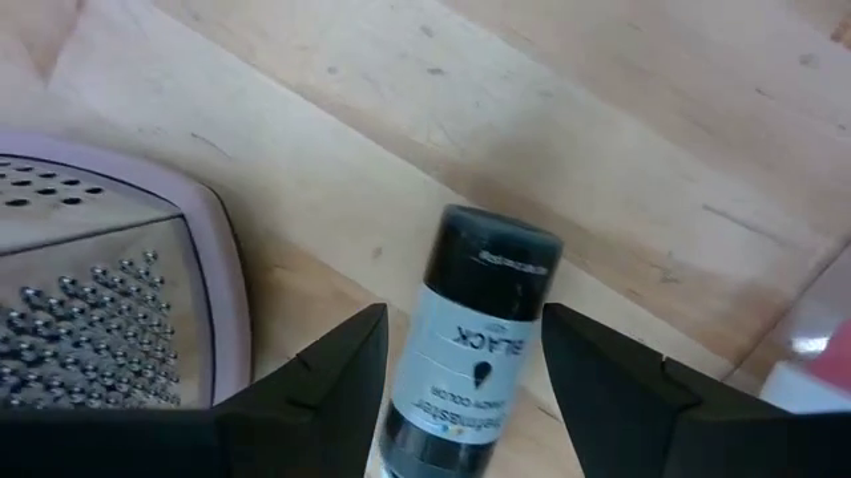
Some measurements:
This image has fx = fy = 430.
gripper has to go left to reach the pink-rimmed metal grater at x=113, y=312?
Yes.

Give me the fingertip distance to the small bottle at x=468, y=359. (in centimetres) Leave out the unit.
1.0

